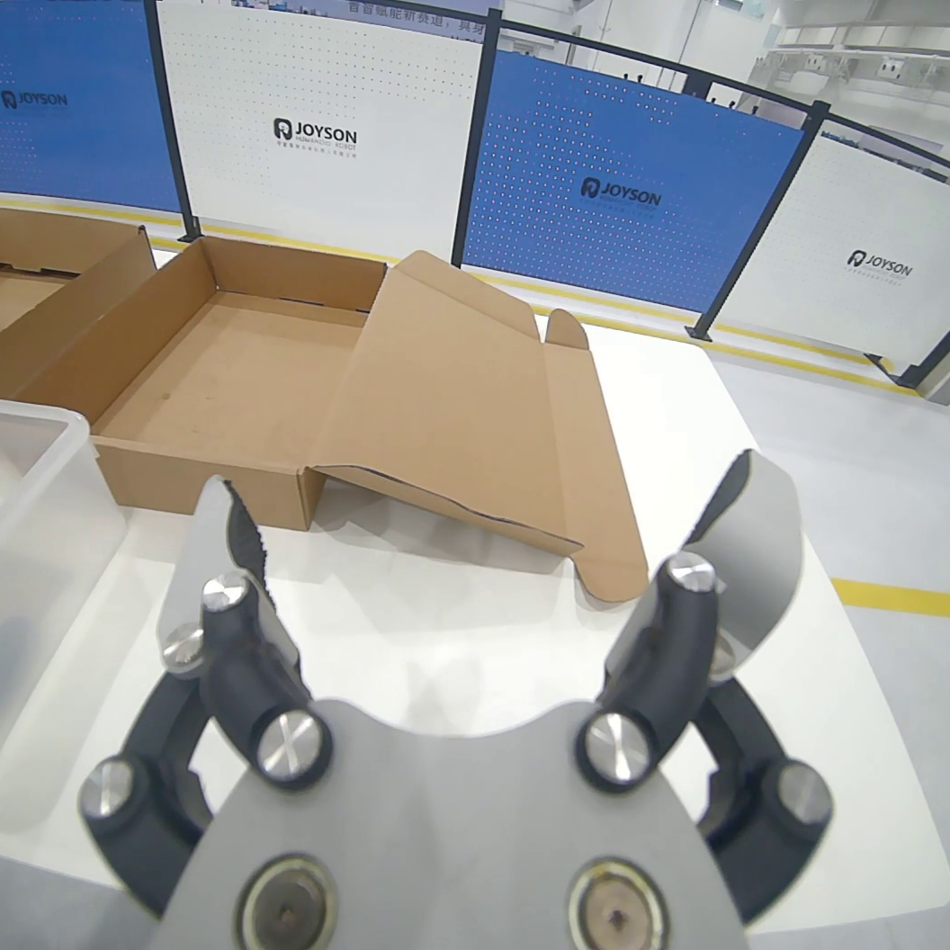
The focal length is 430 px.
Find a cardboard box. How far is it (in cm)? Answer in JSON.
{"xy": [249, 364], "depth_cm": 42.8}
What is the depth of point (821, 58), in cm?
224.7
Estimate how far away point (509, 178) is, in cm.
206.6
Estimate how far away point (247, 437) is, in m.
0.36
